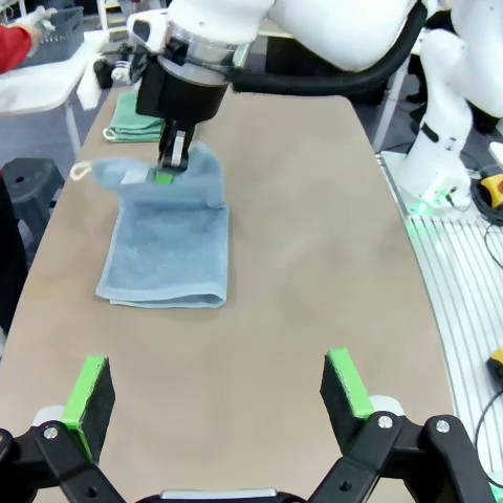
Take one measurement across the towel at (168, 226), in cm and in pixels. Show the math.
Physical span ≈ 17.5 cm
Edges: (115, 228), (228, 225)
Span in pixels = √((228 − 115)² + (228 − 225)²) = 113 px
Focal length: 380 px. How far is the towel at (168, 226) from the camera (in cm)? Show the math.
Depth = focal length × physical span / span in pixels = 380 × 17.5 / 113 = 58.8 cm
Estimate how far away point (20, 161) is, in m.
1.40
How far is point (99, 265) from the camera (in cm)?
53.7
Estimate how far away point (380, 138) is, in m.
2.16
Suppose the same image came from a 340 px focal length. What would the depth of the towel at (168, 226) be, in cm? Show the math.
Depth = focal length × physical span / span in pixels = 340 × 17.5 / 113 = 52.7 cm
